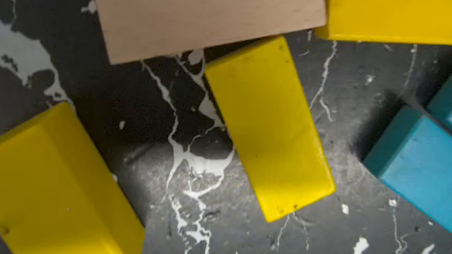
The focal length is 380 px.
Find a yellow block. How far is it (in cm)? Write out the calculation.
Pixel: (253, 81)
Edges: (242, 49), (304, 205)
Apparent size = sqrt((304 - 242)^2 + (205 - 49)^2) = 168 px
Physical size ≈ 6.0 cm
Depth = focal length * physical size / apparent size = 380 * 6.0 / 168 = 13.6 cm
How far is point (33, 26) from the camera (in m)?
0.130
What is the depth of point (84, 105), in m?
0.138
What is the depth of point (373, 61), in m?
0.152
